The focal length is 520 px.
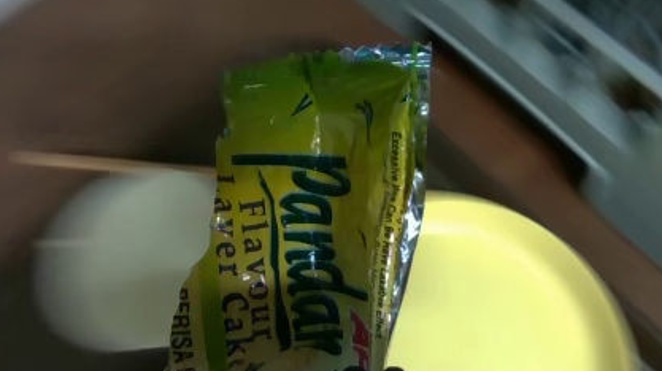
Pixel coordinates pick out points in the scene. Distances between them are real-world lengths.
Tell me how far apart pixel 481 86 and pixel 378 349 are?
266 mm

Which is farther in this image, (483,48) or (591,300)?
(483,48)

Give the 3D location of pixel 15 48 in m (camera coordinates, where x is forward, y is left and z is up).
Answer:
(0.373, 0.216, 0.094)

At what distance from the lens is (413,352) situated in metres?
0.265

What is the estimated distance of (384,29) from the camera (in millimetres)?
349

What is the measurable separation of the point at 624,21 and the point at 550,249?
11.7 centimetres

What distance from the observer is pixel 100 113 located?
0.347 m

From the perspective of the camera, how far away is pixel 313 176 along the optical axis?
111mm

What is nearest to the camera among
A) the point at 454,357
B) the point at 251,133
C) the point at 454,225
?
the point at 251,133

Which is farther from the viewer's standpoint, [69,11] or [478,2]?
[69,11]

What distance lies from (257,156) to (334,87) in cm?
2.2

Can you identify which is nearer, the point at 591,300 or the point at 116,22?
the point at 591,300

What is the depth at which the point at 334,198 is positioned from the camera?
109 millimetres

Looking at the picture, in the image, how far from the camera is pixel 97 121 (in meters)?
0.345

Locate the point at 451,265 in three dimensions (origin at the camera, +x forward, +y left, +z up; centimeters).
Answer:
(27.9, -6.7, -4.4)

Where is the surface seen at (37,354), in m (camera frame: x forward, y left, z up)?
(0.289, 0.161, -0.093)

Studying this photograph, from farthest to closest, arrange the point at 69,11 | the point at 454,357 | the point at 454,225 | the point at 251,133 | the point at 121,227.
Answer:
the point at 69,11
the point at 454,225
the point at 454,357
the point at 121,227
the point at 251,133

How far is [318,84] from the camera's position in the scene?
11.3cm

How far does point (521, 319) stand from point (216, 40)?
0.263m

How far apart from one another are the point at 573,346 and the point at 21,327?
302 mm

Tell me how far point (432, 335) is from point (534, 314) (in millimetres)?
56

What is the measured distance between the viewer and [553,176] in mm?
299

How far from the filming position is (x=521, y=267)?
10.78 inches
